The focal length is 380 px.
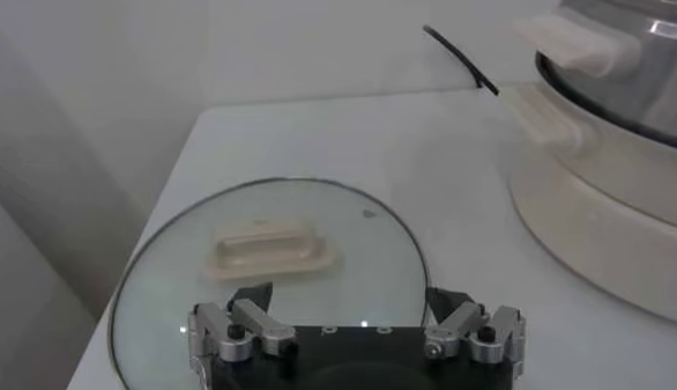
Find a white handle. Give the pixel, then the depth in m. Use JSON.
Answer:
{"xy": [265, 247], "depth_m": 0.313}

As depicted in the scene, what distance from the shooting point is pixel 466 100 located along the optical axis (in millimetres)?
574

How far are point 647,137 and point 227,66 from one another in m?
0.502

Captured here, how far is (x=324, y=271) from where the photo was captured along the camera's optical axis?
1.122 feet

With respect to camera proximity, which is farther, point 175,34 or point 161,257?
point 175,34

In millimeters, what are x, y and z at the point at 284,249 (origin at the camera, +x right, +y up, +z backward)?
(-45, -45, -316)

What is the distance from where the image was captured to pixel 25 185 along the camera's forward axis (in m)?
0.647

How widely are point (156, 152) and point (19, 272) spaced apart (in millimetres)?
268

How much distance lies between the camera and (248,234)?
0.307 metres

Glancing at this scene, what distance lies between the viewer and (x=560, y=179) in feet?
1.033

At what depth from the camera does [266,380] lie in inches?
5.30

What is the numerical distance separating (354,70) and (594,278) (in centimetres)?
41.0

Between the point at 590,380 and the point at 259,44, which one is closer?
the point at 590,380

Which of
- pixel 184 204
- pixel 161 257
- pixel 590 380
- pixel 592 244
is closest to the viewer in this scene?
pixel 590 380

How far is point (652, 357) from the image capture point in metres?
0.278

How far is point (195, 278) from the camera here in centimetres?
34.4

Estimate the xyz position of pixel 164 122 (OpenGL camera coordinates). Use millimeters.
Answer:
(-279, 116, -603)

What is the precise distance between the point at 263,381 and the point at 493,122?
0.486 m
